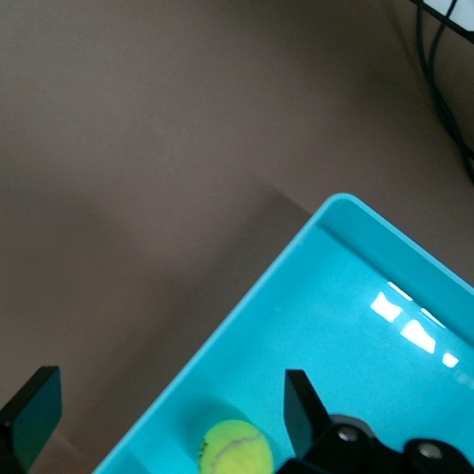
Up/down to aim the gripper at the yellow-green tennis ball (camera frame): down
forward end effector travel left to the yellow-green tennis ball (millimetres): 137
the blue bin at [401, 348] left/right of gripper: right
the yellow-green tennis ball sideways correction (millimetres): right: 40
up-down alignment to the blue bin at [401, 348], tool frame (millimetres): down: 64
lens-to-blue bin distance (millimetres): 353
